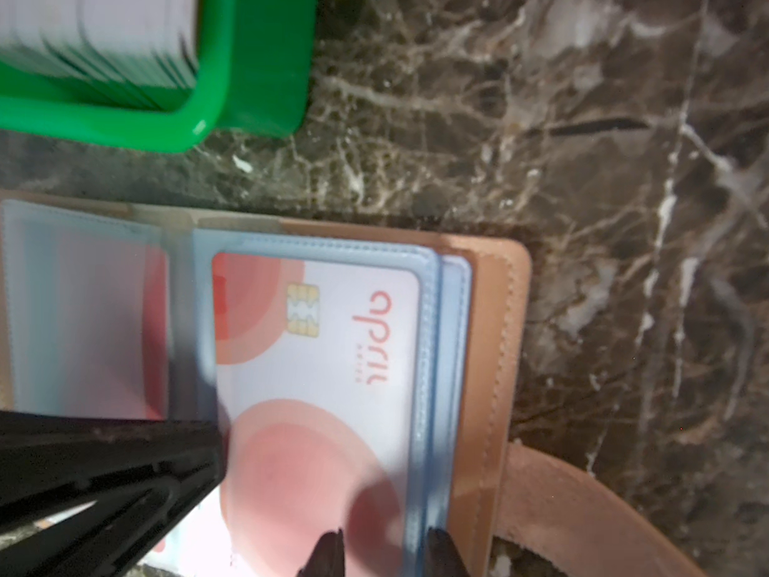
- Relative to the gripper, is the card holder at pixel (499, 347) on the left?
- No.
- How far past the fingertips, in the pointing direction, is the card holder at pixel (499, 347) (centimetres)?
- 1.3 cm.
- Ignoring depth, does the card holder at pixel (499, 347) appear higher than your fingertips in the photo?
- Yes.
